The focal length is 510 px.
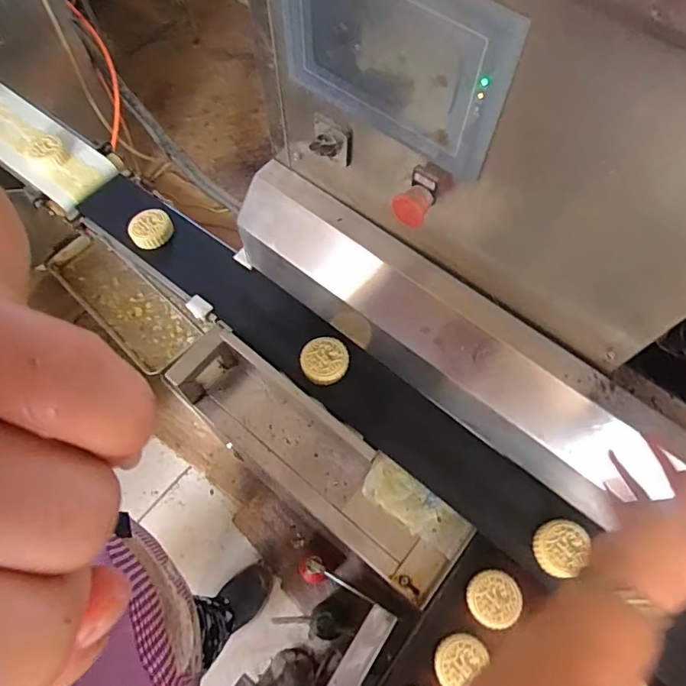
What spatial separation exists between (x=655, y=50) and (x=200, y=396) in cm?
76.4

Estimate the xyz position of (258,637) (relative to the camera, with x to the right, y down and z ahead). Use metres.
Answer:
(-0.209, 0.727, 1.257)

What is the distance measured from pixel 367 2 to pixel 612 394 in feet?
1.439

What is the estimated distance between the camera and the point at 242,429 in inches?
33.36

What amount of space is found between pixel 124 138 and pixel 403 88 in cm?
127.4

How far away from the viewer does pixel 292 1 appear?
45.0cm

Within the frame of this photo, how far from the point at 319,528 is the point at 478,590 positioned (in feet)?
2.309

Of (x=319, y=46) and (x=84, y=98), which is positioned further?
(x=84, y=98)

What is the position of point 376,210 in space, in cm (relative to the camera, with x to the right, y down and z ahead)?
(4.0, -16.0, 61.5)

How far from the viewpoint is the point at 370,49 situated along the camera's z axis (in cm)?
42.7

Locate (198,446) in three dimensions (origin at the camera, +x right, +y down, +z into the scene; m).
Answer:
(-0.413, 0.295, 1.451)

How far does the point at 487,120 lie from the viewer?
0.411 metres

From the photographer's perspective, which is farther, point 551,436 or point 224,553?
point 224,553

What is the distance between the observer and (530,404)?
1.866 ft

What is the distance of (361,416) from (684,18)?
60.6cm

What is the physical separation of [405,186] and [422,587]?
56.6cm

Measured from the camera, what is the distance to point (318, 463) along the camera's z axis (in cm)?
81.9

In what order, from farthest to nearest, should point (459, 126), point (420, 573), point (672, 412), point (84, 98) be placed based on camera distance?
point (84, 98) > point (420, 573) > point (672, 412) > point (459, 126)

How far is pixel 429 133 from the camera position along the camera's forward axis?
451mm

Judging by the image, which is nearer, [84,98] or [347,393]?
[347,393]

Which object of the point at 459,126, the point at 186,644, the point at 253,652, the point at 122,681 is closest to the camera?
the point at 122,681

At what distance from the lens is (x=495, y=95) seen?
1.278ft

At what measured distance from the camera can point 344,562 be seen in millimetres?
1319
